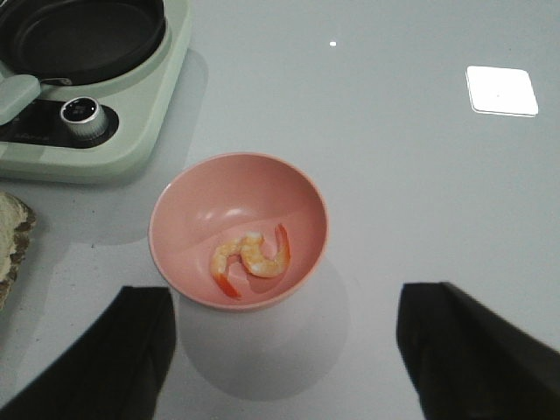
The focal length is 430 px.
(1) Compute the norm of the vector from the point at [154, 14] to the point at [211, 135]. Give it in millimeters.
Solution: About 139 mm, straight-line.
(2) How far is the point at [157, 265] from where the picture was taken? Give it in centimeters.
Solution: Maybe 30.1 cm.
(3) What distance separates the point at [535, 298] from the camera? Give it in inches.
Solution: 14.0 in, roughly.
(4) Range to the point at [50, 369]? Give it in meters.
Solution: That's 0.079 m.
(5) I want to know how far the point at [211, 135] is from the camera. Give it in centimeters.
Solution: That's 44.9 cm.
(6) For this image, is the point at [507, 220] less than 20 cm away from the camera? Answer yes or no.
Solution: no
